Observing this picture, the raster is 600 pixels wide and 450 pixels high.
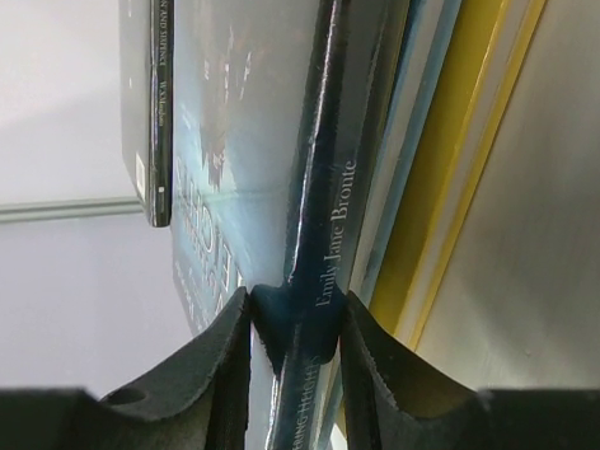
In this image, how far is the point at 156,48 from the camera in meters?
0.326

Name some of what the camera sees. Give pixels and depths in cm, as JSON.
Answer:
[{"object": "yellow book", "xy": [470, 126], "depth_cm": 11.9}]

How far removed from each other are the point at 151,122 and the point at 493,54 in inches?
11.27

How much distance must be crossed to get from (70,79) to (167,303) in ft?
1.751

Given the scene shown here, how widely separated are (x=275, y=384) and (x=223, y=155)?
3.00 inches

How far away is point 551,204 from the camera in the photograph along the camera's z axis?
11.6cm

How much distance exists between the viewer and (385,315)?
0.157m

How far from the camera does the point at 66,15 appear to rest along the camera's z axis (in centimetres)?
52.5

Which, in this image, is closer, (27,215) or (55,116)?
(55,116)

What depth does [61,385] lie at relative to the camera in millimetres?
907

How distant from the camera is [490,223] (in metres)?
0.132

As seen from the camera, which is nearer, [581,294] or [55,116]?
[581,294]

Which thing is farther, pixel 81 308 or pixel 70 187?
pixel 81 308

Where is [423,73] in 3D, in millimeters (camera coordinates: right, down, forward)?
(30, -37, 120)

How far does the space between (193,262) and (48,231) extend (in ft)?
2.834

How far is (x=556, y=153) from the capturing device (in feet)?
0.370

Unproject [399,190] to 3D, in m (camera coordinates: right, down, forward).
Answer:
(0.027, -0.010, 0.137)

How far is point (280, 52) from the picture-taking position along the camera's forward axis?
114 millimetres
